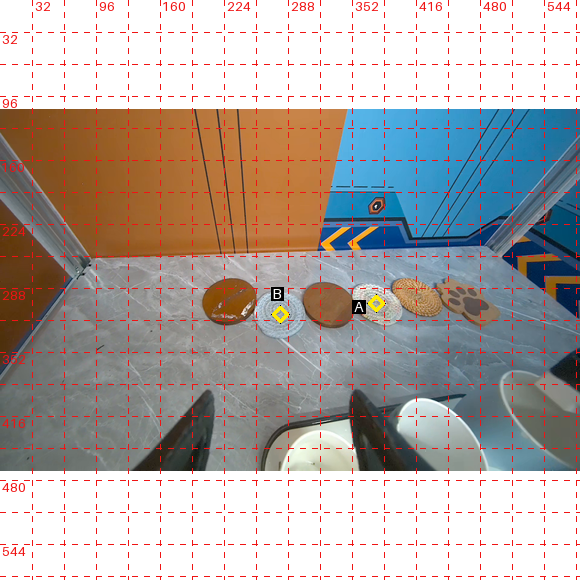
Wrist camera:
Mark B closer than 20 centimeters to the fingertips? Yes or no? No
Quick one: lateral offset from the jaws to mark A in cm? Right: 20.9 centimeters
